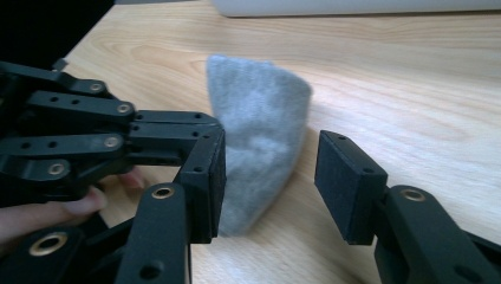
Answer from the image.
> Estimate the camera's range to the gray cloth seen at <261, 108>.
approximately 10.5 cm
